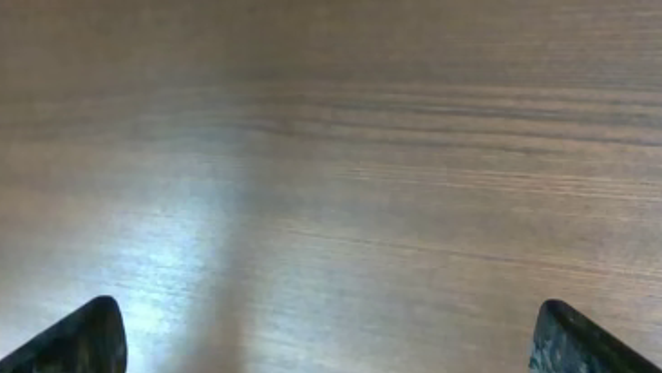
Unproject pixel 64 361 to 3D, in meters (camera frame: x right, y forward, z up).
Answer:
(-0.034, 0.077, -0.022)

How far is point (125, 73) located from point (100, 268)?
0.19 meters

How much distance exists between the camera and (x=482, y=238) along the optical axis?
0.35m

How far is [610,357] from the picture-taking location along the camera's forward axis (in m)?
0.08

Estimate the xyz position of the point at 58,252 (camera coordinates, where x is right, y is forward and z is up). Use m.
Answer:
(-0.249, 0.542, -0.060)

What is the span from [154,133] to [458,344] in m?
0.26

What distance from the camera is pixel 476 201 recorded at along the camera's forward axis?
0.35 meters

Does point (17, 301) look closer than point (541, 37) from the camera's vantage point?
No

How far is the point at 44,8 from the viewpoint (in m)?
0.45

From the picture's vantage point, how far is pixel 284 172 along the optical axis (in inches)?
15.73

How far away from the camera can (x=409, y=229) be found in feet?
1.22

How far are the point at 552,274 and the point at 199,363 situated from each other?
30.5cm

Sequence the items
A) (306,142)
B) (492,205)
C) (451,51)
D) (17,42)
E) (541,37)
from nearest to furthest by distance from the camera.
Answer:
(541,37), (451,51), (492,205), (306,142), (17,42)

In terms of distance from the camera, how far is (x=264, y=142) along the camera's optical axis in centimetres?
39.7

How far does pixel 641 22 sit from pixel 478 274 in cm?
16.9

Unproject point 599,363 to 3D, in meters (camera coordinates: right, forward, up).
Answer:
(0.034, 0.077, -0.022)

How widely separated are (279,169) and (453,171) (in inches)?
4.72

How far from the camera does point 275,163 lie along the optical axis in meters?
0.40

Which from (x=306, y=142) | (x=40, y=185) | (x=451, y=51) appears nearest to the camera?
(x=451, y=51)

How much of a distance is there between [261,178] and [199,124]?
0.06 metres

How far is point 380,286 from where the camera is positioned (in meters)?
0.40

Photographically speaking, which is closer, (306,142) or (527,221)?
(527,221)

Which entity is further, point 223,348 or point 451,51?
point 223,348
